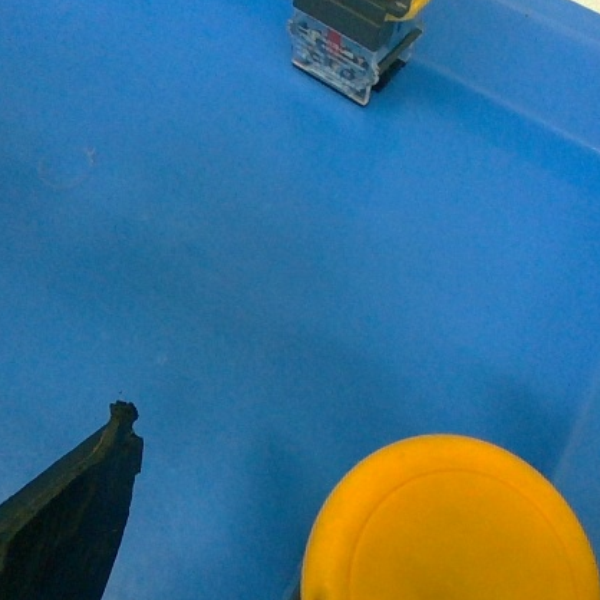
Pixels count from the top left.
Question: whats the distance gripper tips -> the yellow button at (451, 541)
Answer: ~3.0 centimetres

